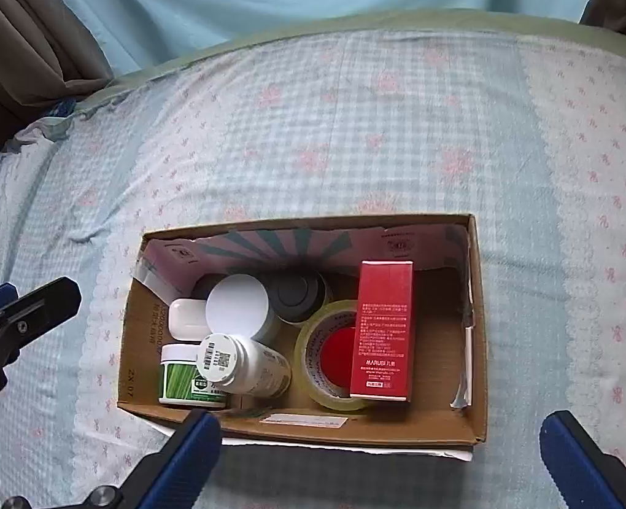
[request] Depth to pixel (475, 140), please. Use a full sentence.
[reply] Pixel (475, 140) has a depth from the camera of 390 mm.
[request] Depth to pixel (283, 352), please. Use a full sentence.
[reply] Pixel (283, 352) has a depth from the camera of 358 mm.
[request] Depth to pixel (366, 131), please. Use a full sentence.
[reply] Pixel (366, 131) has a depth from the camera of 439 mm.
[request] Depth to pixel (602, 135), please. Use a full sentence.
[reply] Pixel (602, 135) has a depth from the camera of 343 mm.
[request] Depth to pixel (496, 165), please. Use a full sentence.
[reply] Pixel (496, 165) has a depth from the camera of 370 mm.
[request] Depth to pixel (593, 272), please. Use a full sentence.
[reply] Pixel (593, 272) has a depth from the camera of 292 mm.
